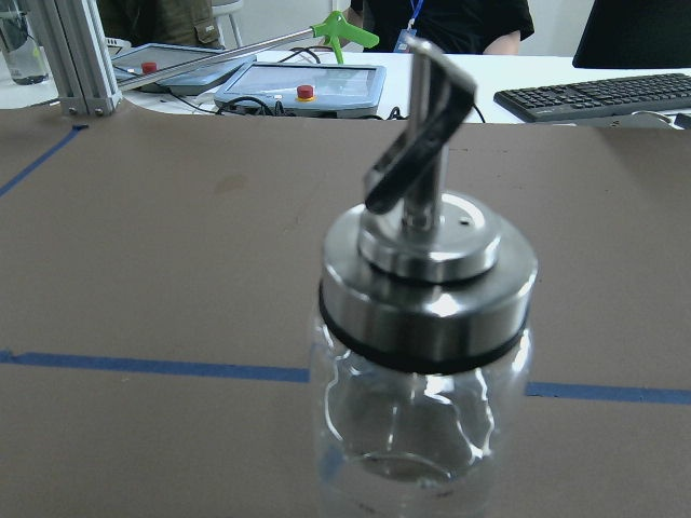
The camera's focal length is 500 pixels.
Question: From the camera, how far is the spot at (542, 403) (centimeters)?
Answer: From the viewpoint of this photo, the spot at (542, 403) is 28.3 cm away.

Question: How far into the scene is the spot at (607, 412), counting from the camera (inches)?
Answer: The depth of the spot at (607, 412) is 10.9 in.

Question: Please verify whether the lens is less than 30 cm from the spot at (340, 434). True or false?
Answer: true

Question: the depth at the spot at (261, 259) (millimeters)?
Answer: In this image, the depth of the spot at (261, 259) is roughly 389 mm.

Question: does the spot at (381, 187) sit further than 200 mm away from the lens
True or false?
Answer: false

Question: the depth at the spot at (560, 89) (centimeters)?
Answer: From the viewpoint of this photo, the spot at (560, 89) is 95.3 cm away.

